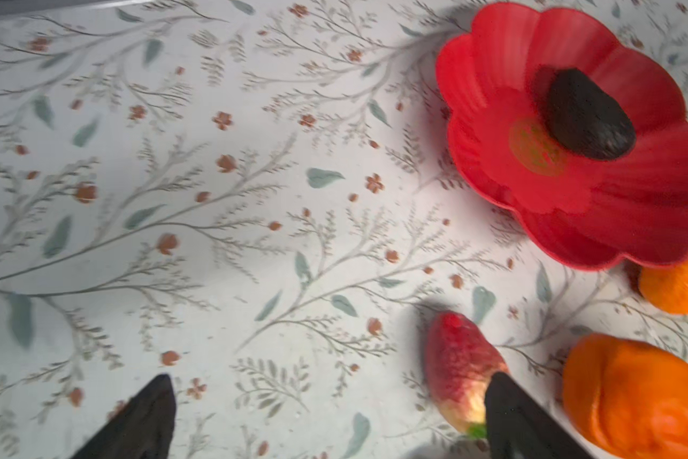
L/R offset to the fruit bowl near x=601, y=212:
252 millimeters to the right
L/R offset to the strawberry near x=462, y=358:
88 millimeters to the right
L/R offset to the small orange near x=633, y=403:
186 millimeters to the right
